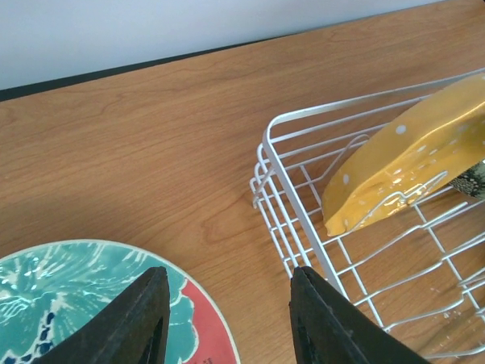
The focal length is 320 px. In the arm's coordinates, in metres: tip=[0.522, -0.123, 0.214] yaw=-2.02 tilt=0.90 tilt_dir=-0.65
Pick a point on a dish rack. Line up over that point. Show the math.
Dish rack: pixel (306, 142)
Where the gripper would land: (180, 306)
Gap right in the image ≈ 0.142 m
Gap up in the image ≈ 0.180 m
Image right, in the arm's axes = (cos(yaw), sin(yaw)) = (cos(-2.02), sin(-2.02)) = (-0.434, -0.901)
Image up, in the arm's axes = (-sin(yaw), cos(yaw)) = (0.901, -0.434)
Move = gap right · image right + gap up · image up = 0.142 · (-0.434, -0.901) + 0.180 · (0.901, -0.434) = (0.101, -0.206) m
Goal = tip + move = (0.522, -0.123) + (0.101, -0.206) = (0.623, -0.329) m
Length of the move = √(0.101² + (-0.206)²) = 0.229 m
Lined up to begin with (within 0.02 m)? 0.229 ≥ 0.02, so no
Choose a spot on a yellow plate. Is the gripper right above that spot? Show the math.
Yellow plate: pixel (435, 138)
Where the gripper would land: (180, 306)
Gap right in the image ≈ 0.139 m
Gap up in the image ≈ 0.091 m
Image right, in the arm's axes = (cos(yaw), sin(yaw)) = (cos(-2.02), sin(-2.02)) = (-0.434, -0.901)
Image up, in the arm's axes = (-sin(yaw), cos(yaw)) = (0.901, -0.434)
Move = gap right · image right + gap up · image up = 0.139 · (-0.434, -0.901) + 0.091 · (0.901, -0.434) = (0.022, -0.165) m
Goal = tip + move = (0.522, -0.123) + (0.022, -0.165) = (0.544, -0.288) m
Length of the move = √(0.022² + (-0.165)²) = 0.166 m
Lined up (within 0.02 m)? 0.166 ≥ 0.02, so no
